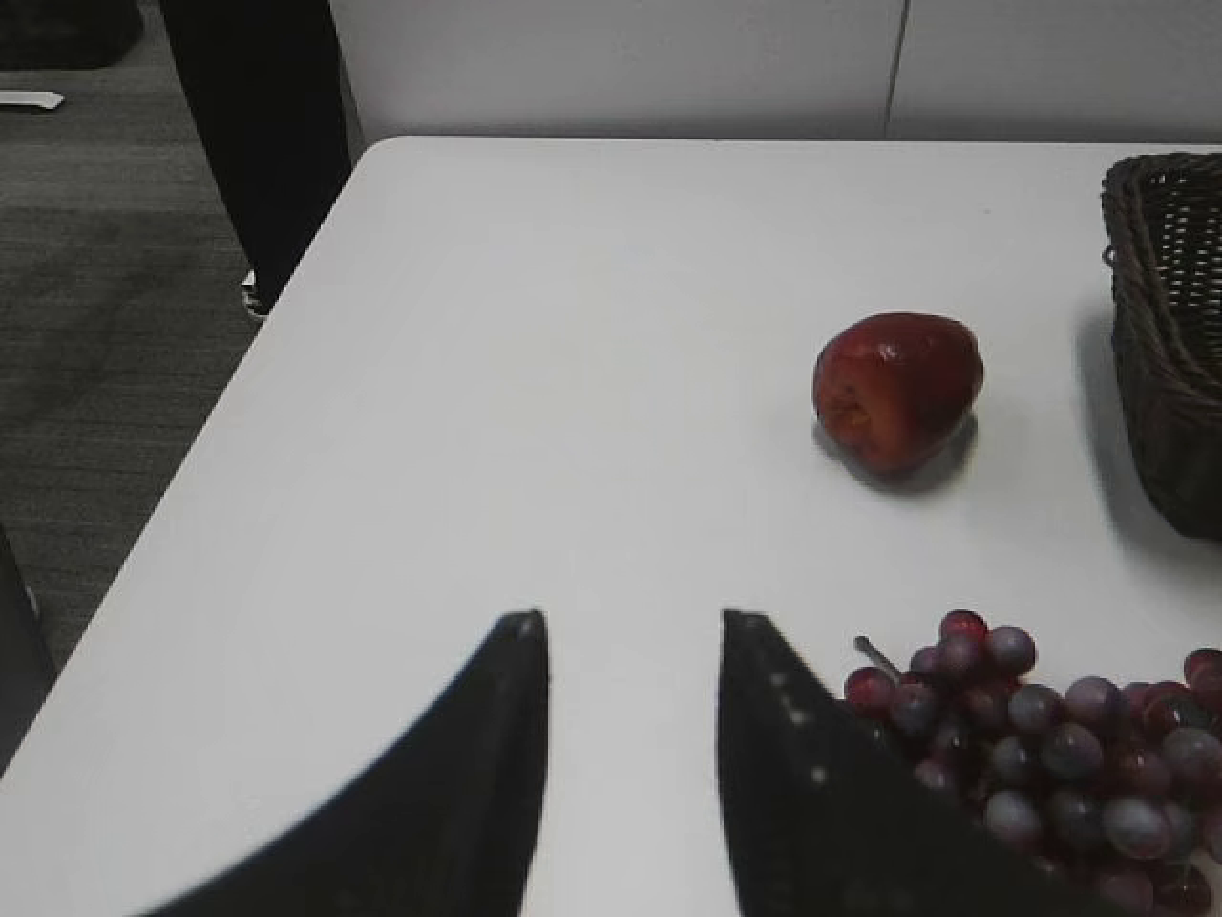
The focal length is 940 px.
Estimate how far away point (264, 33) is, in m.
1.10
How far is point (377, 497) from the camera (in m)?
0.45
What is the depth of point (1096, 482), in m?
0.43
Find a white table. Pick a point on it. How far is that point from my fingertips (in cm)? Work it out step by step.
Where the fingertips would meet: pixel (632, 704), depth ≈ 12.0 cm
White table: pixel (575, 383), depth ≈ 49.6 cm
Forward = object depth - fingertip depth = 49.6 - 12.0 = 37.6 cm
Right of the fingertips ≈ -2.2 cm
Down from the fingertips ≈ -5.9 cm
Straight-line distance = sqrt(forward^2 + right^2 + down^2) = sqrt(37.6^2 + (-2.2)^2 + (-5.9)^2) = 38.1 cm
